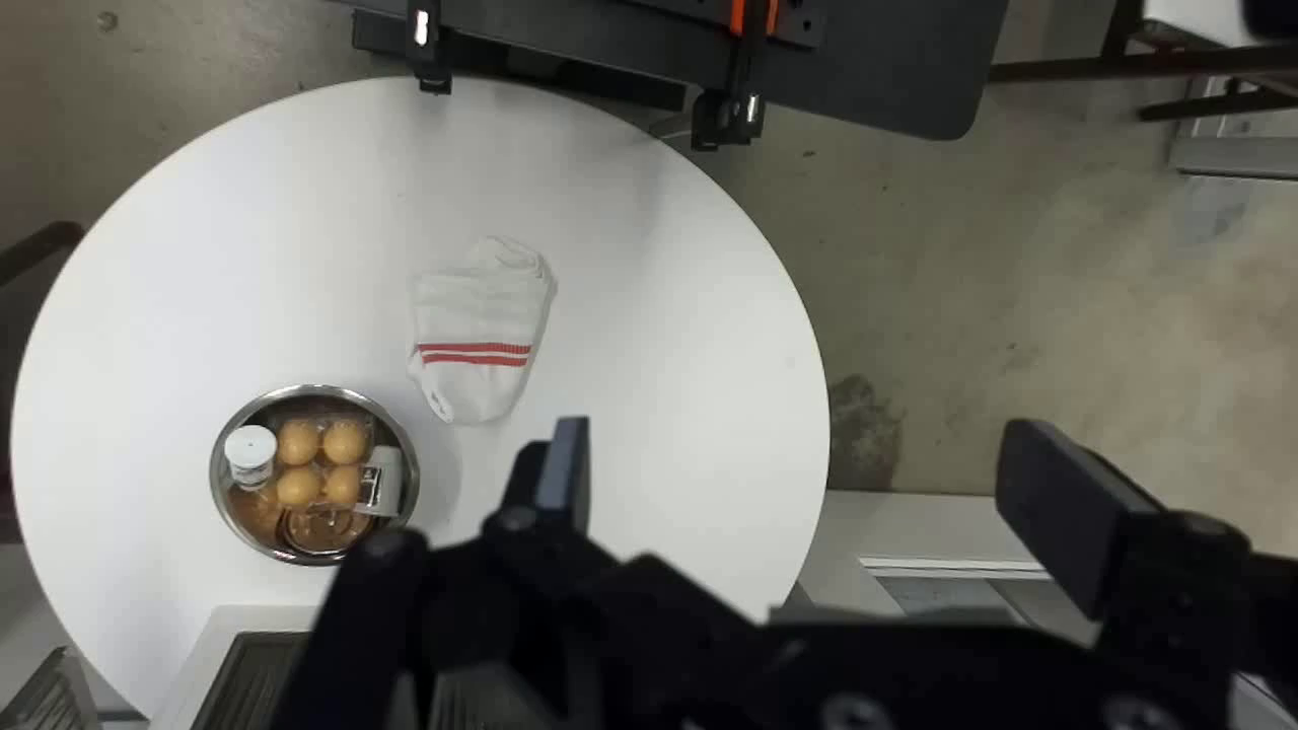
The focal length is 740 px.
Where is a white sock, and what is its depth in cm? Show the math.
Location: (472, 304)
Endpoints: (445, 422), (498, 239)
Apparent span = sqrt((498 - 445)^2 + (422 - 239)^2) = 191 px
Actual span: about 20.3 cm
Distance = focal length * actual span / apparent span = 740 * 20.3 / 191 = 78.6 cm
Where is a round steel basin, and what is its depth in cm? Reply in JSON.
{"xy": [314, 402], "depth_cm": 77.7}
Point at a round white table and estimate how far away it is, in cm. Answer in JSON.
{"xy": [670, 356], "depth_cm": 84.8}
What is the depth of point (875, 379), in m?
1.747
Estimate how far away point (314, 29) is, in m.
1.296
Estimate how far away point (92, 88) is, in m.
1.267
